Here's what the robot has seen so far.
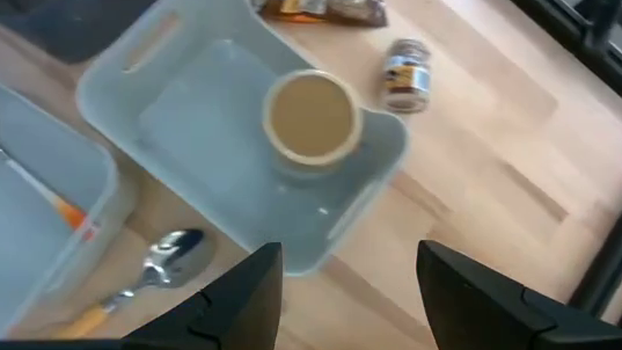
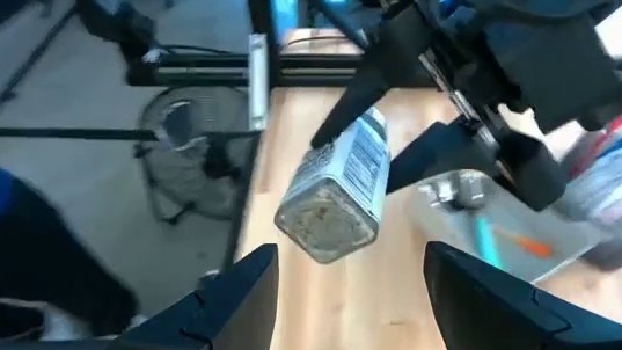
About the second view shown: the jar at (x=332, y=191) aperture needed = 5.3 cm
